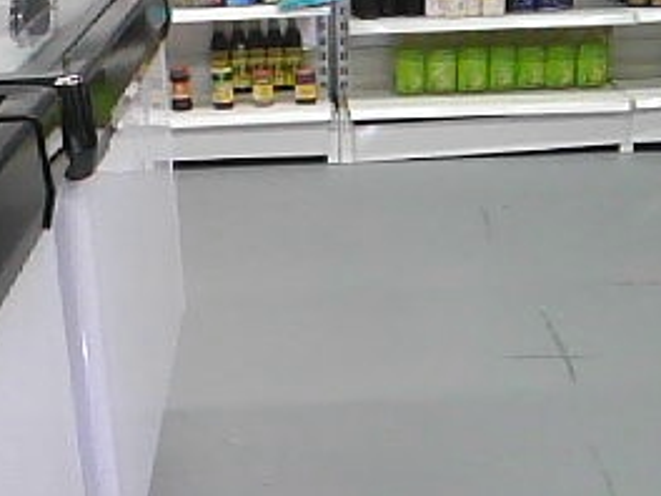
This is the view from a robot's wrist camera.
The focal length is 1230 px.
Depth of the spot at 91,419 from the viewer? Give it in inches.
Roughly 42.3in.
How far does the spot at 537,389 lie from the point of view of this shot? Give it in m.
Roughly 2.338m.
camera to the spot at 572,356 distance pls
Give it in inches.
Roughly 97.5in.
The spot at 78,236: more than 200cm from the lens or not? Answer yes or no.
No.
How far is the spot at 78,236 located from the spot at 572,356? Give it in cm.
Roughly 163.8cm.
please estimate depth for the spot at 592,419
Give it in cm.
Roughly 221.7cm.
